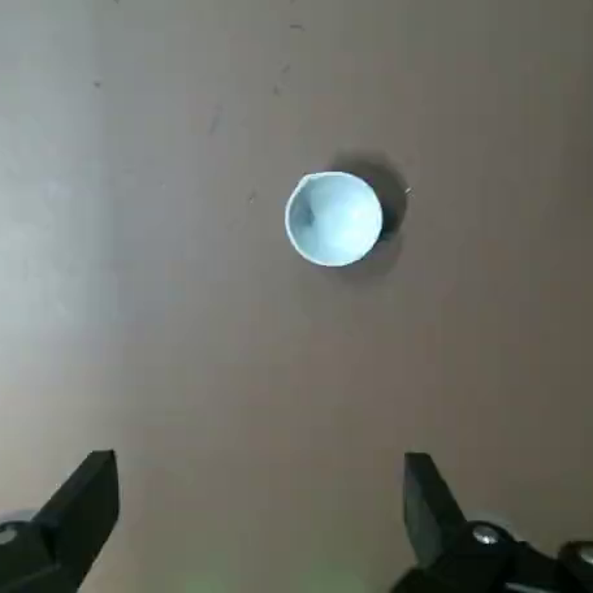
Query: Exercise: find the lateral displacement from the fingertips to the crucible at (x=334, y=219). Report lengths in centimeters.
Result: 3.9 cm right
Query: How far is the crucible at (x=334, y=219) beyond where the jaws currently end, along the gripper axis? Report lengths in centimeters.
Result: 21.5 cm
